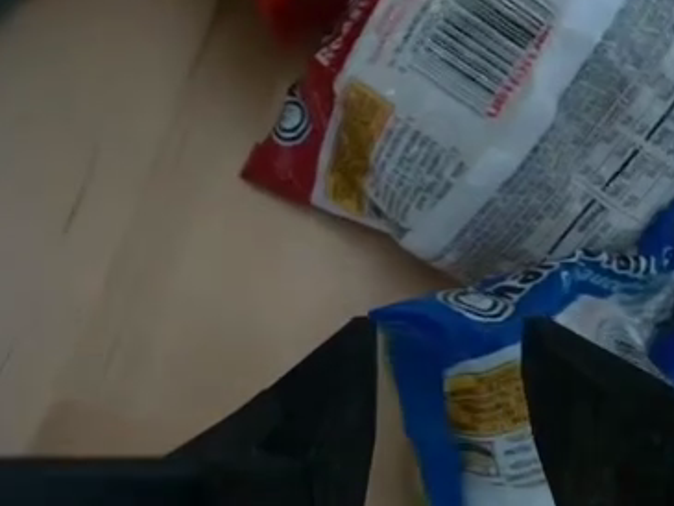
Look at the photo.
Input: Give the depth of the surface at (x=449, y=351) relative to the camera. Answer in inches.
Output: Measured from the camera, the surface at (x=449, y=351) is 4 inches away.
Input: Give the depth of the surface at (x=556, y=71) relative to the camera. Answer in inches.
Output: Measured from the camera, the surface at (x=556, y=71) is 5 inches away.
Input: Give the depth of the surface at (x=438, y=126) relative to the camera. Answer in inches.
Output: Measured from the camera, the surface at (x=438, y=126) is 6 inches away.
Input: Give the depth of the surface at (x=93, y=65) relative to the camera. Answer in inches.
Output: Measured from the camera, the surface at (x=93, y=65) is 7 inches away.
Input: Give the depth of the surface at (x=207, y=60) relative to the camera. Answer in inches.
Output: Measured from the camera, the surface at (x=207, y=60) is 7 inches away.
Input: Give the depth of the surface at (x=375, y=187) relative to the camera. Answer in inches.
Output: Measured from the camera, the surface at (x=375, y=187) is 6 inches away.
